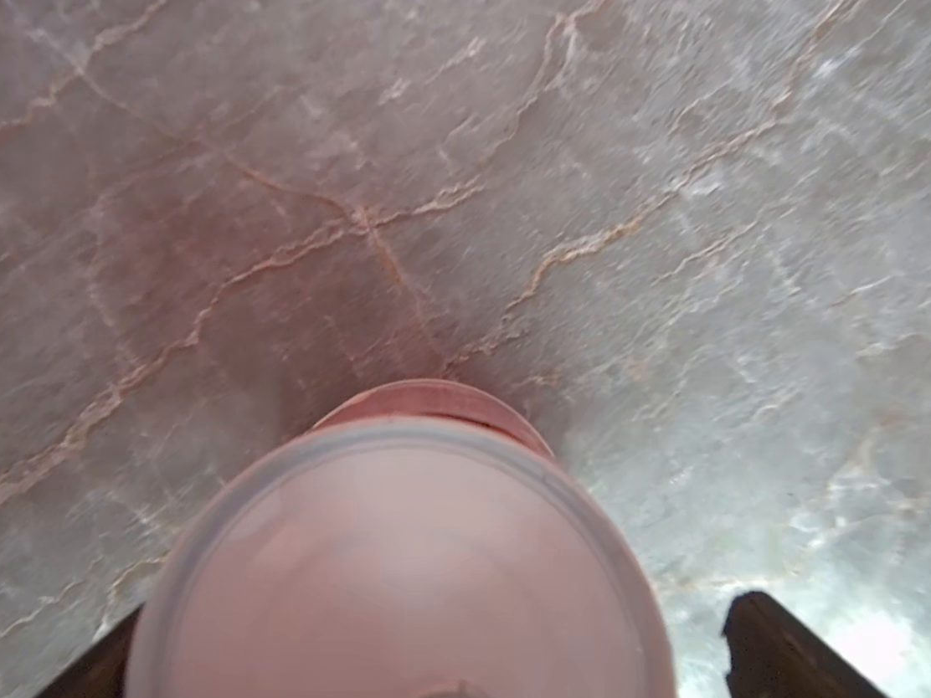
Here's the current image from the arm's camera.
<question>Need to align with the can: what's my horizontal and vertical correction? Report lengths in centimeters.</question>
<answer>left by 0.8 and up by 1.7</answer>
